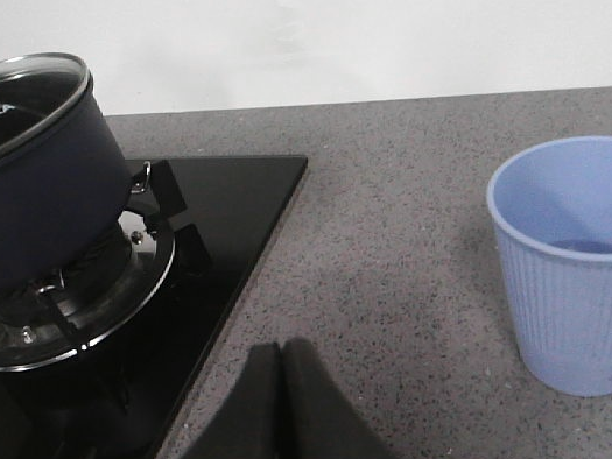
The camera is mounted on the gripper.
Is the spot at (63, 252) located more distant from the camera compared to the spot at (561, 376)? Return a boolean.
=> True
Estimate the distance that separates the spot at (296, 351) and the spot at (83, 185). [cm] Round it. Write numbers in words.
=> Twenty-eight centimetres.
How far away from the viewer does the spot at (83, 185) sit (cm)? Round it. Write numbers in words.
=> Thirty-five centimetres.
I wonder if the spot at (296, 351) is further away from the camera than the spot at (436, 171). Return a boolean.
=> False
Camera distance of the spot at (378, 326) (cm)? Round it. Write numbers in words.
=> Thirty-five centimetres.
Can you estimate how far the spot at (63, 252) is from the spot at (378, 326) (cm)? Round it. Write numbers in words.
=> Twenty centimetres.
